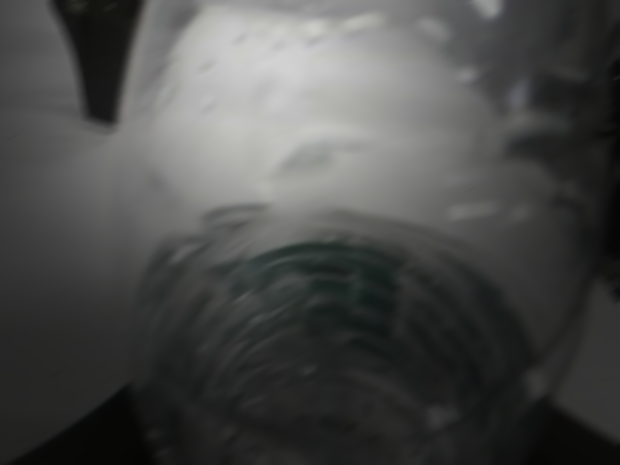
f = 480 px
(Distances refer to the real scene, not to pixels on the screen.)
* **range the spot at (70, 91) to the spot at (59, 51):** 7.8 centimeters
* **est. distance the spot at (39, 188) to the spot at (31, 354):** 10.5 centimeters
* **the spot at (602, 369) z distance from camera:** 21.8 centimeters
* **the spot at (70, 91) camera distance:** 33.1 centimeters
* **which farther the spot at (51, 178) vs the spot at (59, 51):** the spot at (59, 51)
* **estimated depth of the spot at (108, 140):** 28.8 centimeters
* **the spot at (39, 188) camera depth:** 24.1 centimeters
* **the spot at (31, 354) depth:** 16.7 centimeters
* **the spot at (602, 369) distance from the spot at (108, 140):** 28.8 centimeters
